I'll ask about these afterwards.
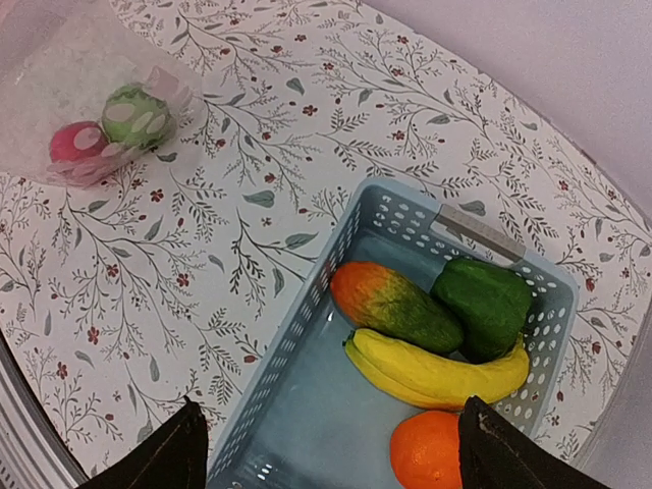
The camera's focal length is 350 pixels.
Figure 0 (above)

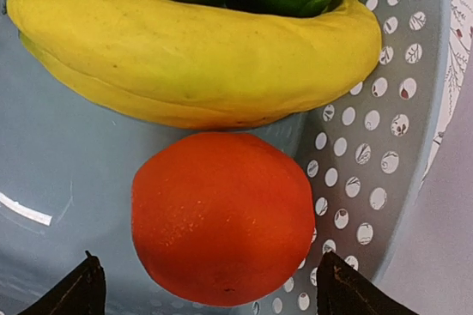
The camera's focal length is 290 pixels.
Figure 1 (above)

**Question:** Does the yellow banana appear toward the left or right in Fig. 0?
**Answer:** Right

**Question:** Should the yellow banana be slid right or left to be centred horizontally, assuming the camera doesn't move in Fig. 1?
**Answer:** Right

